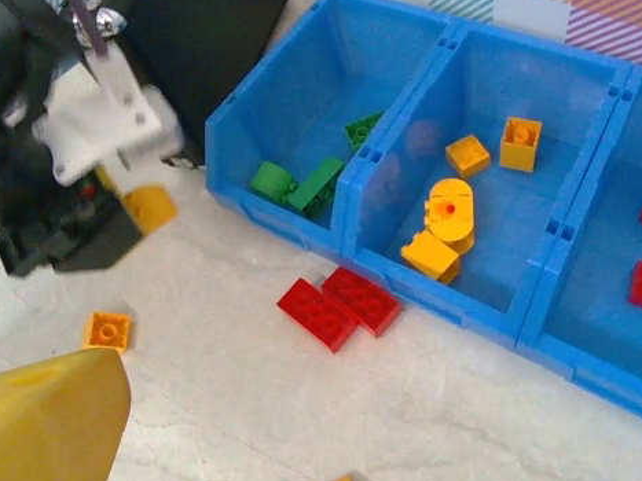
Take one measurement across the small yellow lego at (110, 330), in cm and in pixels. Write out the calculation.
Physical span ≈ 4.0 cm
Edges: (86, 327), (130, 334)
Apparent span = √((130 − 86)² + (334 − 327)²) = 45 px
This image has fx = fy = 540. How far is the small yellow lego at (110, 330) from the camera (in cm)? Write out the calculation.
Distance = focal length × physical span / apparent span = 540 × 4.0 / 45 = 48.0 cm
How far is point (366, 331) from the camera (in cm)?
46.0
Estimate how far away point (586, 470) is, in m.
0.38
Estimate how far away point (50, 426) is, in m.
0.07
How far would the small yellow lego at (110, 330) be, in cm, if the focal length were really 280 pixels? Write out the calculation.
Distance = focal length × physical span / apparent span = 280 × 4.0 / 45 = 24.9 cm
